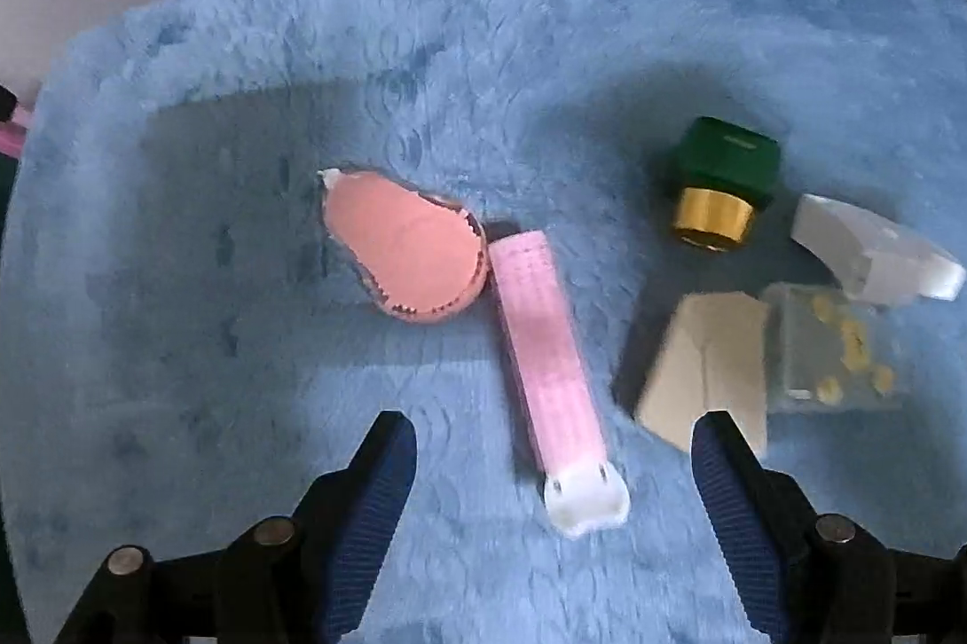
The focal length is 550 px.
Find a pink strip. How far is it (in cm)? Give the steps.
Pixel: (547, 365)
Endpoints: (512, 236), (595, 530)
Apparent size = √((595 − 512)² + (530 − 236)²) = 305 px
Actual size ≈ 10.2 cm
Depth = focal length × actual size / apparent size = 550 × 10.2 / 305 = 18.4 cm
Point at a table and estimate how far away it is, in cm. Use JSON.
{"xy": [210, 310], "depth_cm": 19.7}
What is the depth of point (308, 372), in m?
0.194
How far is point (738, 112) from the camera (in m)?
0.224
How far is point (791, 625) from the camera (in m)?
0.061
